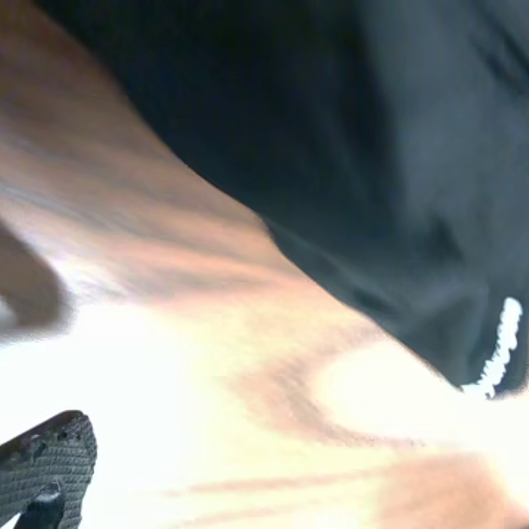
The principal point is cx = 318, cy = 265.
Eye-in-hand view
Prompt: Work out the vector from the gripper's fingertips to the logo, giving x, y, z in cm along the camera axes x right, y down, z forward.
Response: (9.9, 0.1, 15.2)

